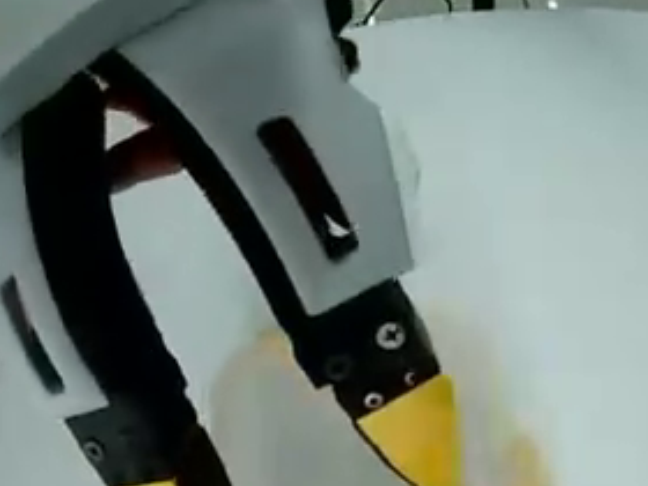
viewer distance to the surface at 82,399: 9.3 cm
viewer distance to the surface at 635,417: 18.9 cm
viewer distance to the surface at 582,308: 23.4 cm
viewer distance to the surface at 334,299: 8.6 cm
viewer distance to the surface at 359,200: 8.1 cm
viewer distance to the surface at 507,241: 27.3 cm
